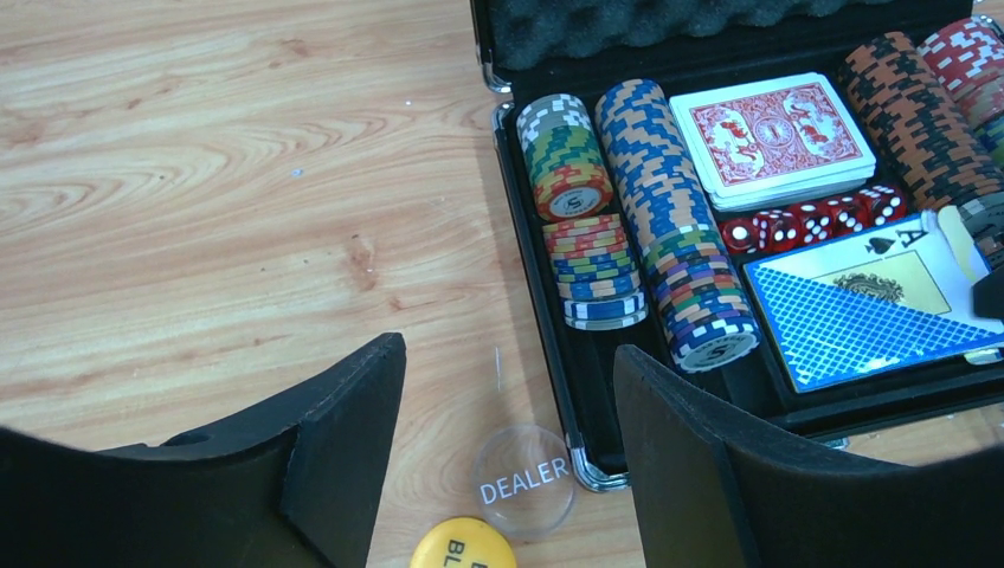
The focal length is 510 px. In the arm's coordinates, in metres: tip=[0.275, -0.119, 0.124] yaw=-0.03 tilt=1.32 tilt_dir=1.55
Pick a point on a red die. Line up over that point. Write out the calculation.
Red die: at (779, 230)
Where the gripper would land: (520, 424)
Offset right in the image ≈ 0.128 m
Offset up in the image ≈ 0.090 m
Image right, in the arm's axes = (cos(yaw), sin(yaw)) = (cos(-0.03), sin(-0.03)) = (1.000, -0.030)
Image up, in the arm's axes = (-sin(yaw), cos(yaw)) = (0.030, 1.000)
Move = offset right × image right + offset up × image up = 0.128 × (1.000, -0.030) + 0.090 × (0.030, 1.000) = (0.131, 0.086) m
Target = tip + move = (0.275, -0.119) + (0.131, 0.086) = (0.406, -0.033) m
Length of the move = √(0.131² + 0.086²) = 0.157 m
Lined up already (within 0.02 m)? 0.157 ≥ 0.02, so no
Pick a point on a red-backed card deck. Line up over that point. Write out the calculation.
Red-backed card deck: at (772, 135)
Where the gripper would land: (520, 424)
Offset right in the image ≈ 0.135 m
Offset up in the image ≈ 0.147 m
Image right, in the arm's axes = (cos(yaw), sin(yaw)) = (cos(-0.03), sin(-0.03)) = (1.000, -0.030)
Image up, in the arm's axes = (-sin(yaw), cos(yaw)) = (0.030, 1.000)
Move = offset right × image right + offset up × image up = 0.135 × (1.000, -0.030) + 0.147 × (0.030, 1.000) = (0.139, 0.143) m
Target = tip + move = (0.275, -0.119) + (0.139, 0.143) = (0.414, 0.024) m
Length of the move = √(0.139² + 0.143²) = 0.199 m
Lined up already (within 0.02 m)? 0.199 ≥ 0.02, so no
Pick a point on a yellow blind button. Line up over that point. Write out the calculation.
Yellow blind button: at (462, 543)
Where the gripper would land: (520, 424)
Offset right in the image ≈ -0.026 m
Offset up in the image ≈ -0.053 m
Image right, in the arm's axes = (cos(yaw), sin(yaw)) = (cos(-0.03), sin(-0.03)) = (1.000, -0.030)
Image up, in the arm's axes = (-sin(yaw), cos(yaw)) = (0.030, 1.000)
Move = offset right × image right + offset up × image up = -0.026 × (1.000, -0.030) + (-0.053) × (0.030, 1.000) = (-0.028, -0.052) m
Target = tip + move = (0.275, -0.119) + (-0.028, -0.052) = (0.247, -0.171) m
Length of the move = √((-0.028)² + (-0.052)²) = 0.059 m
Lined up already (within 0.02 m)? 0.059 ≥ 0.02, so no
